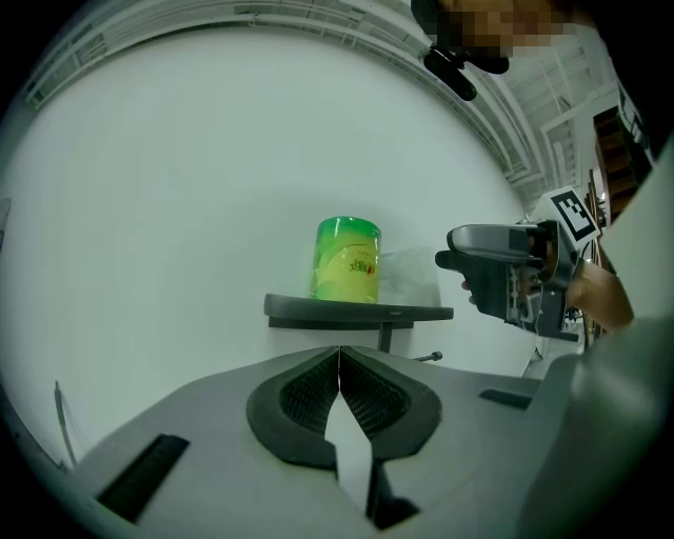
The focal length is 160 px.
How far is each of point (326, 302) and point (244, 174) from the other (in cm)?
25.3

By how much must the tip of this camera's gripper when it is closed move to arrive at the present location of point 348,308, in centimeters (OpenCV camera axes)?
(0.2, -1.3, 4.8)

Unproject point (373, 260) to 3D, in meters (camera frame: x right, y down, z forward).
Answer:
(0.042, -0.010, 0.186)

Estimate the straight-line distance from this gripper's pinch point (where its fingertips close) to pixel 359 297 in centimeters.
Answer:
6.8

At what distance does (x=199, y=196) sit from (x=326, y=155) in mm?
248

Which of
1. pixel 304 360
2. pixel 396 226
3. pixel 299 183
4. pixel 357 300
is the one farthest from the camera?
pixel 396 226

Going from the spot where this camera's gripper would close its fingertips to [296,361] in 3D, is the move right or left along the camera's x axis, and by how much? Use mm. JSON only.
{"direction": "left", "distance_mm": 31}

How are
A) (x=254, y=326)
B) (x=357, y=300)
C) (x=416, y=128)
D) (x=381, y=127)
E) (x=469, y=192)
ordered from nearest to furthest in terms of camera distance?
(x=357, y=300) → (x=254, y=326) → (x=381, y=127) → (x=416, y=128) → (x=469, y=192)

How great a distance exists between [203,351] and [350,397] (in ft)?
0.725

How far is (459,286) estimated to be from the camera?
0.388 meters

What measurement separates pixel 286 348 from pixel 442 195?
0.570 m

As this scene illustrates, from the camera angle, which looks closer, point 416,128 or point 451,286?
point 451,286

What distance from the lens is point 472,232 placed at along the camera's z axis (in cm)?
11.6

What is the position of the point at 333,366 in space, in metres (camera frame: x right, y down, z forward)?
(-0.003, 0.066, 0.097)

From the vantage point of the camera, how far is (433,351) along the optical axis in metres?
0.326

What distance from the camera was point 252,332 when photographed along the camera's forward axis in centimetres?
20.5

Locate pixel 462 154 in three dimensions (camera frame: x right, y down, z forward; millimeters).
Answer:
(654, -604, 597)

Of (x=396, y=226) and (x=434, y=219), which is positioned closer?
(x=396, y=226)

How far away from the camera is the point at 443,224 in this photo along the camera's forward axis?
0.393m

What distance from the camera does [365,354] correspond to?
9.6cm

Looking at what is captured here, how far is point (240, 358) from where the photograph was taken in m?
0.193

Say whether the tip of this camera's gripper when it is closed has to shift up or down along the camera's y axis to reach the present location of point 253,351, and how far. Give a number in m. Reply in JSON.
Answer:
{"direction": "down", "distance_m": 0.066}

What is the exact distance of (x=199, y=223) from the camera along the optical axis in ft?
0.629

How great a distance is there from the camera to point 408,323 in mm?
302

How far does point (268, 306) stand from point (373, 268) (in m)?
0.121

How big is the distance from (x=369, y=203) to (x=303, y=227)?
14.5 cm

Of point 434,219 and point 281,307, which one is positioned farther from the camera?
point 434,219
